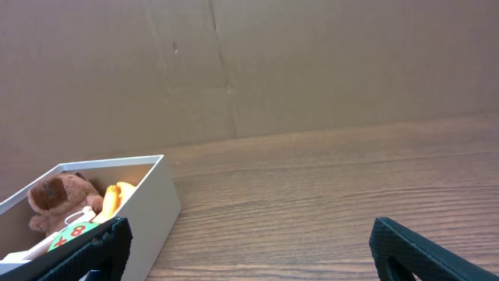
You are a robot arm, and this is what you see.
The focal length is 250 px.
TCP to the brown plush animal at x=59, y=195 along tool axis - 204 mm
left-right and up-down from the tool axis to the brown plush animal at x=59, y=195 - 256 mm left, 139 mm down
